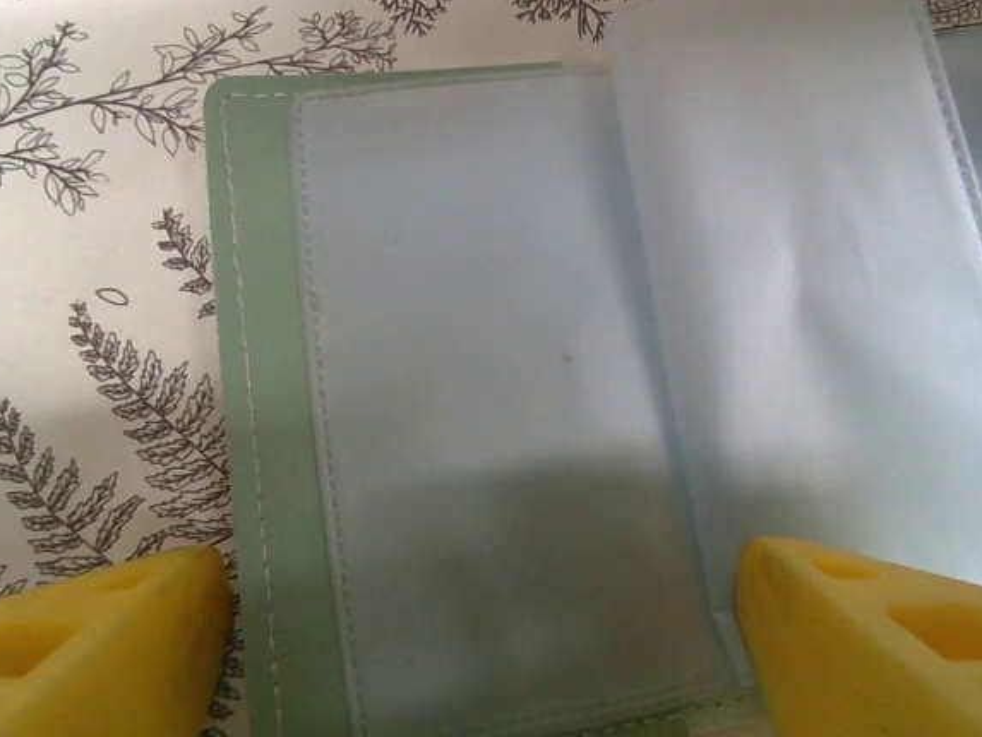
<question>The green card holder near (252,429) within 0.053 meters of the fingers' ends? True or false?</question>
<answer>True.</answer>
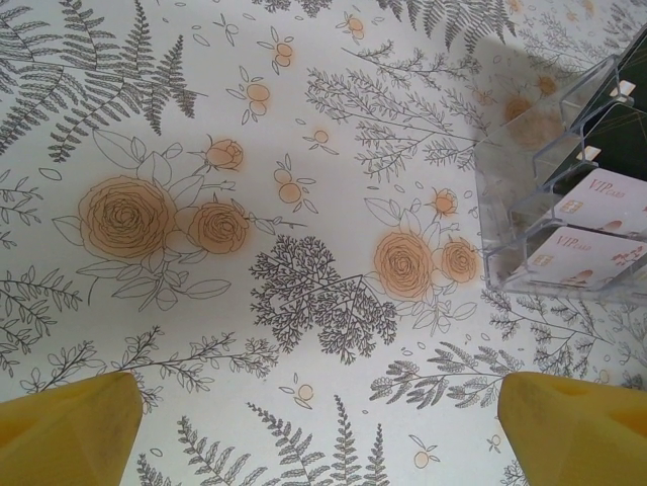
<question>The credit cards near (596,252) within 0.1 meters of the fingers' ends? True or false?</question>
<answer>False.</answer>
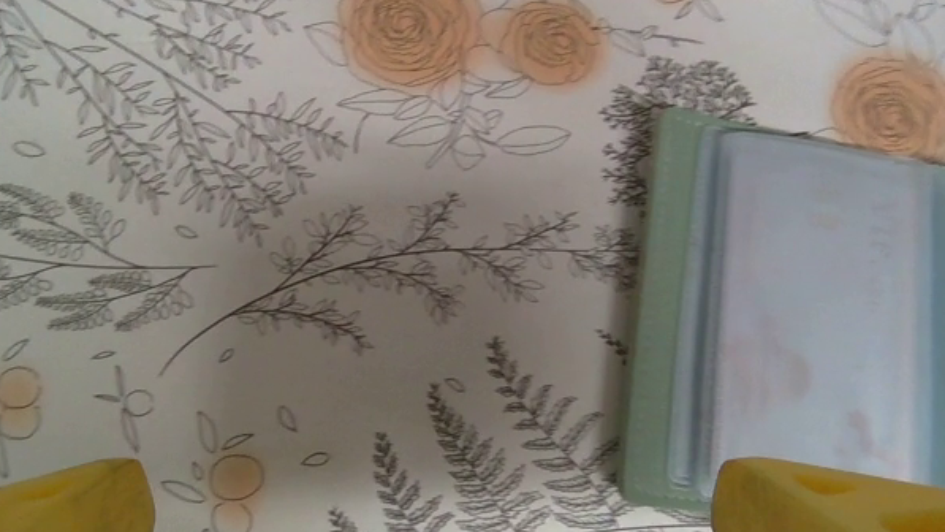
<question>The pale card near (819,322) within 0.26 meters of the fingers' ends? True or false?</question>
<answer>True.</answer>
